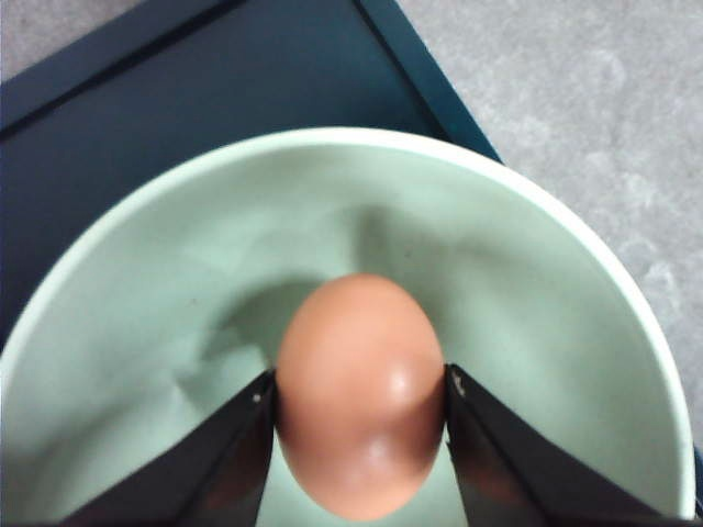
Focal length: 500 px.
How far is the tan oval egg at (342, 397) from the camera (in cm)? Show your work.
True size ≈ 3.8 cm
Endpoints: (279, 397), (442, 397)
Apparent size = 442 − 279 = 163 px
Depth = focal length × true size ÷ apparent size = 500 × 3.8 ÷ 163 = 11.7 cm
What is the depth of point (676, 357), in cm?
16.4
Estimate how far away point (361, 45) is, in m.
0.157
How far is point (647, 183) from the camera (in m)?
0.166
